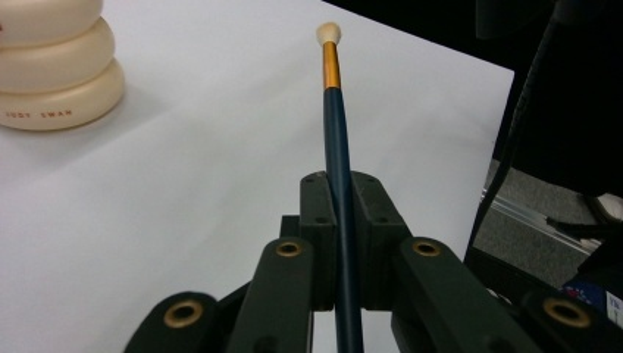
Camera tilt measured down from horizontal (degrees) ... 46
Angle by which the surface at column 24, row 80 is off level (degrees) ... 88
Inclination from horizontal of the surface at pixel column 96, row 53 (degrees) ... 84
